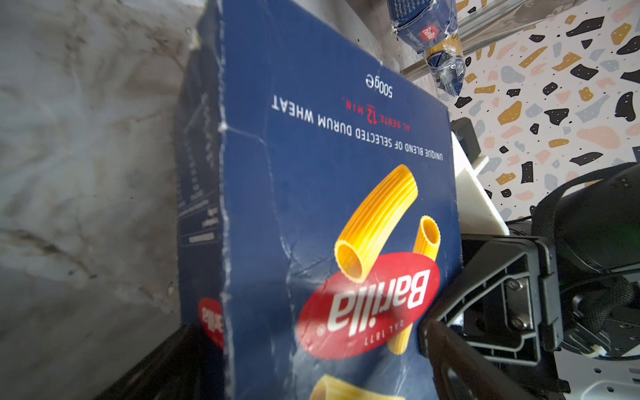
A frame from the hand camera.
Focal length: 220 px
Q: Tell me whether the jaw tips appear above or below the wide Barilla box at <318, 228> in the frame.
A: below
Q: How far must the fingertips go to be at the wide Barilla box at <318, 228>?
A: roughly 0.048 m
